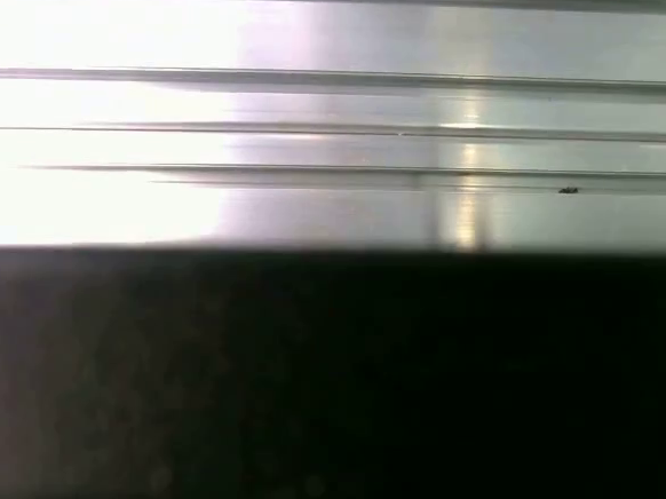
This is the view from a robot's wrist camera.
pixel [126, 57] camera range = 7 inches
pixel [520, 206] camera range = 8 inches
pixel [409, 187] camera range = 8 inches
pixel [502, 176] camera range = 8 inches
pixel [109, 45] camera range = 7 inches
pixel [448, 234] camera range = 7 inches
